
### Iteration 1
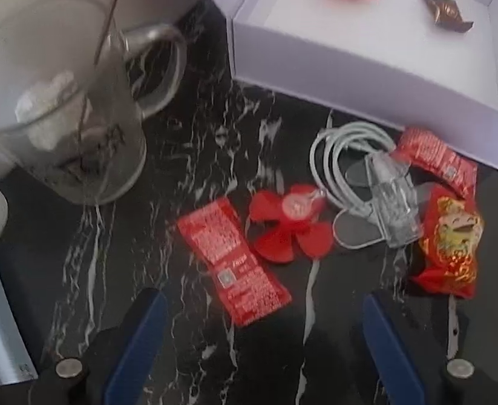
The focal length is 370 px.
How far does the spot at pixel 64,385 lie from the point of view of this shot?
The distance between the lens and the spot at pixel 64,385 is 6.7 cm.

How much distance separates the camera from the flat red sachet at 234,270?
Judging by eye, the flat red sachet at 234,270 is 21.3 cm from the camera.

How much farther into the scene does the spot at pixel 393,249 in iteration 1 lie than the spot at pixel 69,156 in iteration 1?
The spot at pixel 393,249 in iteration 1 is more remote from the camera than the spot at pixel 69,156 in iteration 1 by 4.9 cm.

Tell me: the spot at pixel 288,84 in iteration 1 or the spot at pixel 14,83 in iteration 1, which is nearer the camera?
Of the spot at pixel 288,84 in iteration 1 and the spot at pixel 14,83 in iteration 1, the shallower in depth is the spot at pixel 14,83 in iteration 1.


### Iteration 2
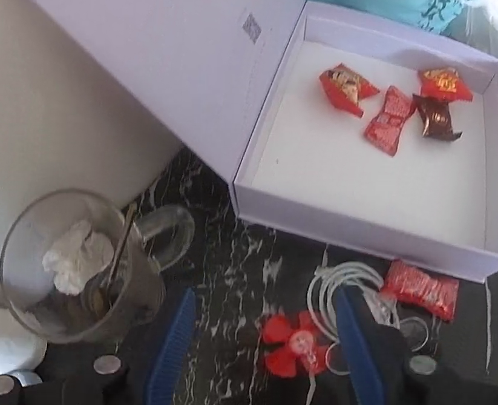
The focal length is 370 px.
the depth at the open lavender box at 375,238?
From where the picture was taken, the open lavender box at 375,238 is about 25.6 cm away.


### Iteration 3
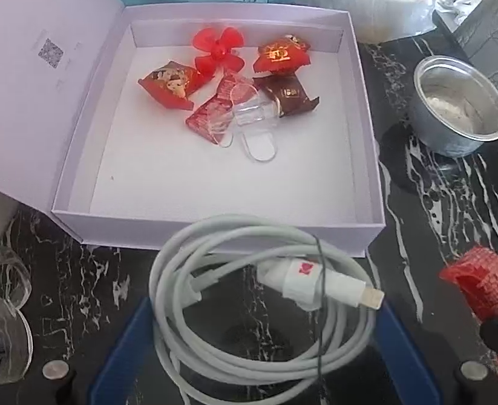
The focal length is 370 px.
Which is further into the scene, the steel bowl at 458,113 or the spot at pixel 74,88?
Of the two, the steel bowl at 458,113 and the spot at pixel 74,88, the farther is the steel bowl at 458,113.

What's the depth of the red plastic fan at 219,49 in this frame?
The distance from the camera to the red plastic fan at 219,49 is 32.9 cm.

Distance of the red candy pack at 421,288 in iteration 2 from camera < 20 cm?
No.

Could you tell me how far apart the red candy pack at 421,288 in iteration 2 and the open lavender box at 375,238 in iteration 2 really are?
Straight-line distance, the red candy pack at 421,288 in iteration 2 to the open lavender box at 375,238 in iteration 2: 5.5 cm.

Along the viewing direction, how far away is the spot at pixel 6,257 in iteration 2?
The picture puts the spot at pixel 6,257 in iteration 2 at a depth of 20.8 cm.

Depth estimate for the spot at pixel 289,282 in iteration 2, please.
The spot at pixel 289,282 in iteration 2 sits 27.9 cm from the camera.

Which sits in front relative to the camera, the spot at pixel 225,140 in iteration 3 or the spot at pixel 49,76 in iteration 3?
Depth-wise, of the spot at pixel 225,140 in iteration 3 and the spot at pixel 49,76 in iteration 3, the nearer is the spot at pixel 49,76 in iteration 3.

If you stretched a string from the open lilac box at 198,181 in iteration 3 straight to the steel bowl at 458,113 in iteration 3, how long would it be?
The distance separating the open lilac box at 198,181 in iteration 3 and the steel bowl at 458,113 in iteration 3 is roughly 26.3 cm.

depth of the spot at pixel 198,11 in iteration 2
The spot at pixel 198,11 in iteration 2 lies at roughly 21.1 cm from the camera.

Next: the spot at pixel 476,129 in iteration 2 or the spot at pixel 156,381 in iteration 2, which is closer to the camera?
From the camera's viewpoint, the closer of the spot at pixel 476,129 in iteration 2 and the spot at pixel 156,381 in iteration 2 is the spot at pixel 156,381 in iteration 2.

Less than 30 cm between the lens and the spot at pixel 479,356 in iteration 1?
Yes.

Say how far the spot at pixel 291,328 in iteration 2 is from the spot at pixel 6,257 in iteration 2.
A straight line from the spot at pixel 291,328 in iteration 2 to the spot at pixel 6,257 in iteration 2 would be 21.0 cm long.

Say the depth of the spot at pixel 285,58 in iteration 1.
The spot at pixel 285,58 in iteration 1 sits 23.0 cm from the camera.

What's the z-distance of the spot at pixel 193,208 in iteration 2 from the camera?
The distance from the camera to the spot at pixel 193,208 in iteration 2 is 30.8 cm.

